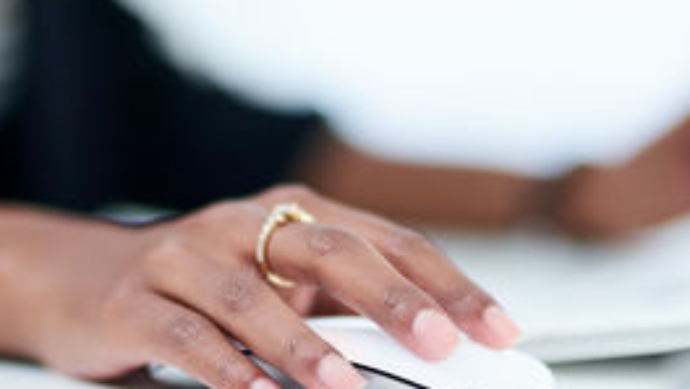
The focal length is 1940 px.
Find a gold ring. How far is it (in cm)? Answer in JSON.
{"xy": [270, 231], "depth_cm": 50.6}
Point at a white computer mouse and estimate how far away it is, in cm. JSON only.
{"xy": [414, 374], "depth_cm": 47.3}
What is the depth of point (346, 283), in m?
0.49
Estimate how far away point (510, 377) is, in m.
0.48
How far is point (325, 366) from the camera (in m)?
0.47
